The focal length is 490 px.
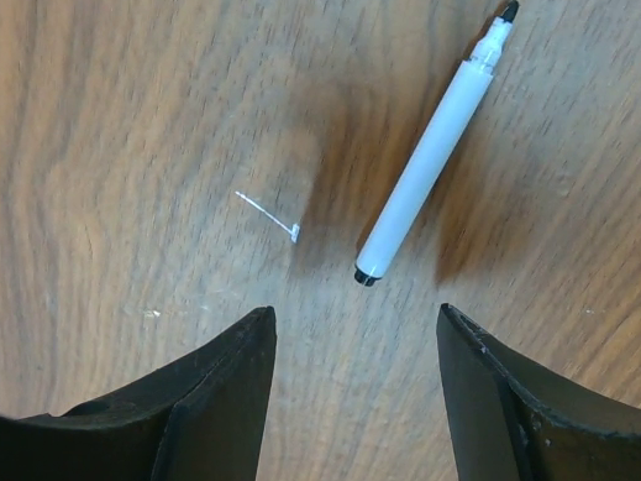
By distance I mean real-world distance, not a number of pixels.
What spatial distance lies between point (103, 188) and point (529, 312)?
5.80 inches

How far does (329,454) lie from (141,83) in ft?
0.517

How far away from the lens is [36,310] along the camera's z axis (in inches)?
7.61

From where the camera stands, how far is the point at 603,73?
0.124 m

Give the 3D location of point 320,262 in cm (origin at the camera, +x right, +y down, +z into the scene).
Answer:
(0.0, 0.8, 16.3)

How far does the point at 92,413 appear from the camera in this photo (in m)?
0.074

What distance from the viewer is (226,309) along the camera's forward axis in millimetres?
178

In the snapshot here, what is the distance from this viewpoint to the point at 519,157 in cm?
13.8

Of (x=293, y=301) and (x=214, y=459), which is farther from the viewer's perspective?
(x=293, y=301)

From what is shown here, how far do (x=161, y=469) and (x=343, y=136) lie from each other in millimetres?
102

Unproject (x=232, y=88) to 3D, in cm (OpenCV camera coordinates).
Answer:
(-2.5, -4.3, 14.3)

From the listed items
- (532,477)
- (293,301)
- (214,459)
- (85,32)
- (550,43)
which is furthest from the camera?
(293,301)

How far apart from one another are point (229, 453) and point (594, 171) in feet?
0.402

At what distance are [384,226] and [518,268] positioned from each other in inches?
1.86

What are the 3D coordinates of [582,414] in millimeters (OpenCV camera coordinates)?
(39, 26, 68)

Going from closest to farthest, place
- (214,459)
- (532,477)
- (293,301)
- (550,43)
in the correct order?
(532,477) → (214,459) → (550,43) → (293,301)

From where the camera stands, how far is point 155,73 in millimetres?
145

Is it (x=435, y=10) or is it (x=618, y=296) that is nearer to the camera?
(x=435, y=10)

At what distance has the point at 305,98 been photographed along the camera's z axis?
0.462ft

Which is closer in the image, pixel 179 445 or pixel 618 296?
pixel 179 445

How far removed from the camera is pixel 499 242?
0.150 m

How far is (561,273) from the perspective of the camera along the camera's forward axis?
0.150m

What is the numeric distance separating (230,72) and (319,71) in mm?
26
